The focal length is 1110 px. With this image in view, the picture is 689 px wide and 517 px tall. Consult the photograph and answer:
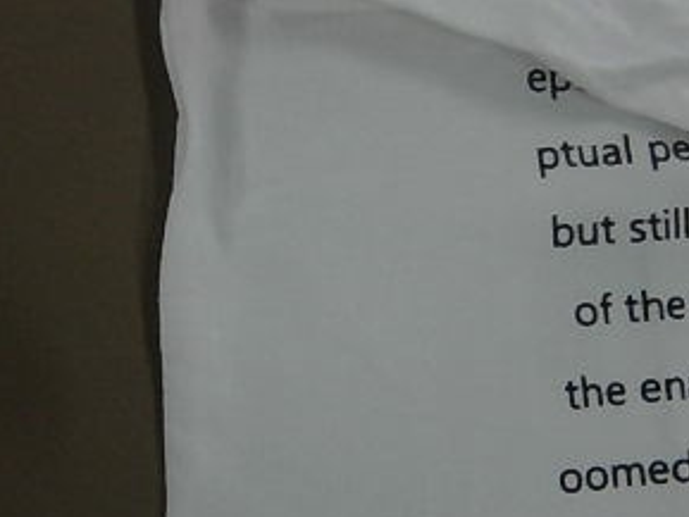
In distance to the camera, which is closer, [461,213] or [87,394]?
[87,394]

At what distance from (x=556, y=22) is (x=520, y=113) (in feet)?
0.094

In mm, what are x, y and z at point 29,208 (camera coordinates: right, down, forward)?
(-82, -13, 283)

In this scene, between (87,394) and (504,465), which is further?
(504,465)

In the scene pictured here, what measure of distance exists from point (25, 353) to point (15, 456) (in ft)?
0.084

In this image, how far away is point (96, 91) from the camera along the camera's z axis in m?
0.290

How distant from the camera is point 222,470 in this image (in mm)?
284

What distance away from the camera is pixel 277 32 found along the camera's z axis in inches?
11.79

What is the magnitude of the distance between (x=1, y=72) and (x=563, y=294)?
0.163 m

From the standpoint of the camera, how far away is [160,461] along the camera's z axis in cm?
28.4

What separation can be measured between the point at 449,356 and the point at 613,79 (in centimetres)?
9.3

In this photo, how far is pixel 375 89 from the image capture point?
0.999 feet

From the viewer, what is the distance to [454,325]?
30.3cm

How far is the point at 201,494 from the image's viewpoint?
283 millimetres

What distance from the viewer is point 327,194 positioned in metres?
0.298

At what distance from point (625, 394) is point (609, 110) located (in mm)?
80

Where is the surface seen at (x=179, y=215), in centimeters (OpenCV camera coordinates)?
(-4.3, -1.1, 28.9)

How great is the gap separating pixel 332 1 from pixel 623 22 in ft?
0.279

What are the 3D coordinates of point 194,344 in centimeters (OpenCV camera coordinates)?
(-3.9, 2.2, 28.6)

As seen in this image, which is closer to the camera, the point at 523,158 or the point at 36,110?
the point at 36,110

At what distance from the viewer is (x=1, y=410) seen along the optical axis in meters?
0.277
